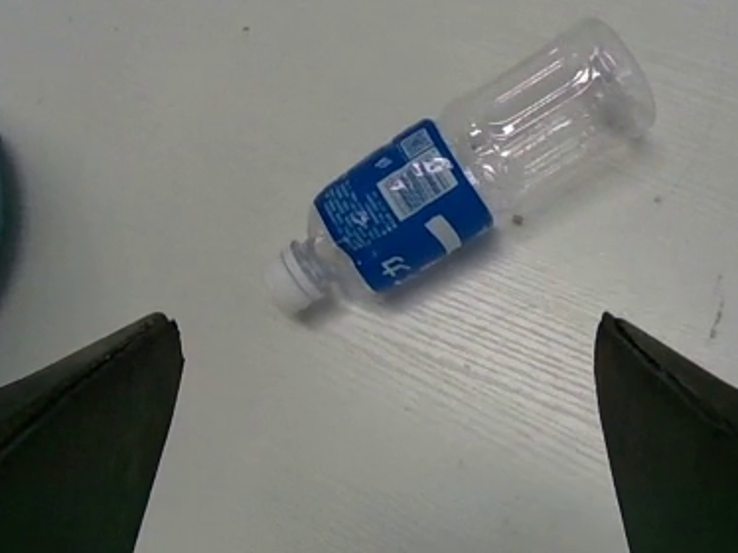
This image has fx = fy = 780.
How far into the scene is the point at <533, 245>, counting from the camera?
Answer: The depth is 40.3 cm.
How far into the scene is the point at <79, 162>, counting from the camera?
Answer: The depth is 48.1 cm.
How far into the scene is the point at <709, 190>, counting from the camera?
Answer: The depth is 38.8 cm.
How far into the scene is the point at <176, 14>, counting from the camera?
Answer: The depth is 49.1 cm.
